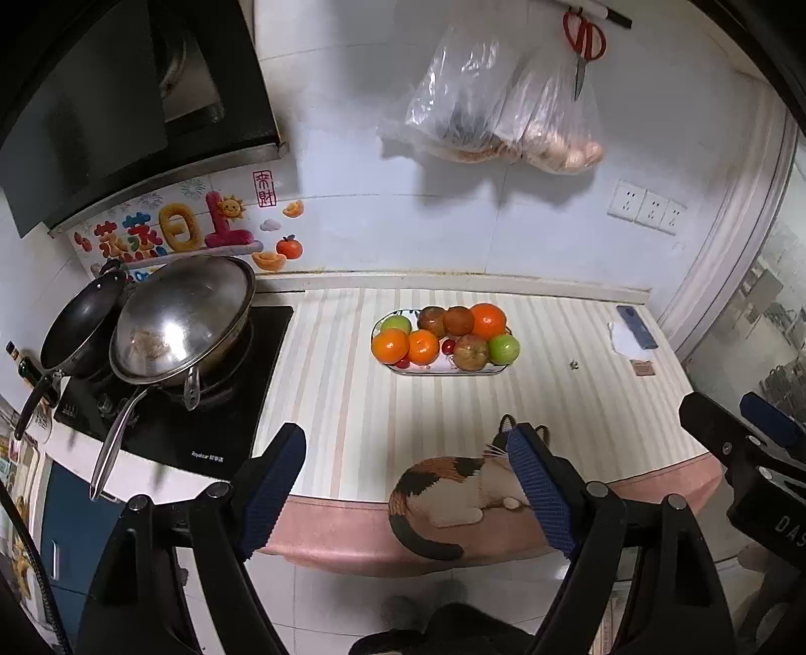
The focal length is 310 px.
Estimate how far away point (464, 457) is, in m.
0.456
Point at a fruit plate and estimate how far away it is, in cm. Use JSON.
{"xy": [443, 365], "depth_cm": 56.5}
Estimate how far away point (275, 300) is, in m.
0.686
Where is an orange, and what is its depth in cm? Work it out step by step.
Location: (390, 344)
Endpoints: (375, 357), (405, 333)
Apparent span = √((405 − 375)² + (357 − 333)²) = 38 px
Actual span ≈ 6.6 cm
Depth = focal length × actual span / apparent span = 310 × 6.6 / 38 = 53.8 cm
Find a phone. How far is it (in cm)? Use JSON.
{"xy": [628, 312], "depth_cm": 69.2}
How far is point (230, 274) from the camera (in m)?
0.491
